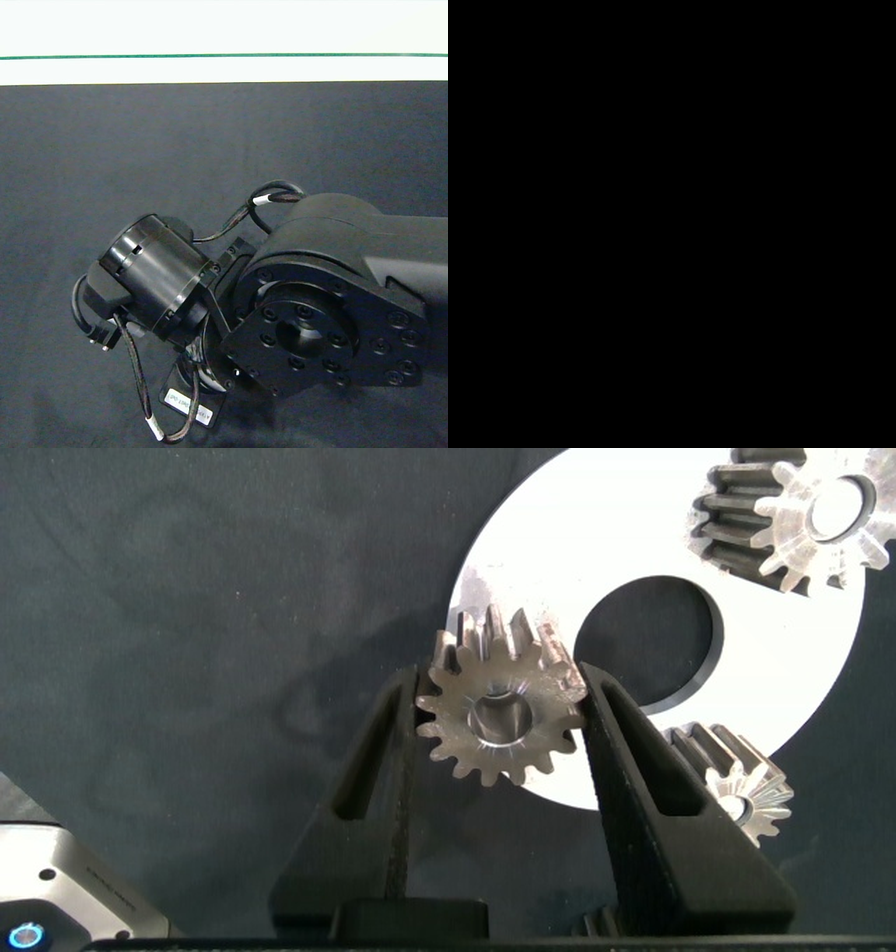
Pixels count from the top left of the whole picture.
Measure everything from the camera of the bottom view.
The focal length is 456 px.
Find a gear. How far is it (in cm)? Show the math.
Position in the image: (500, 714)
Endpoints: (430, 674), (583, 725)
Span in pixels = √((583 − 430)² + (725 − 674)²) = 161 px
Physical span ≈ 3.8 cm
Depth = focal length × physical span / span in pixels = 456 × 3.8 / 161 = 10.8 cm
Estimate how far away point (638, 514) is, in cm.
13.5
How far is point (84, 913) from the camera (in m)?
0.282
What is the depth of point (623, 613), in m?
0.155
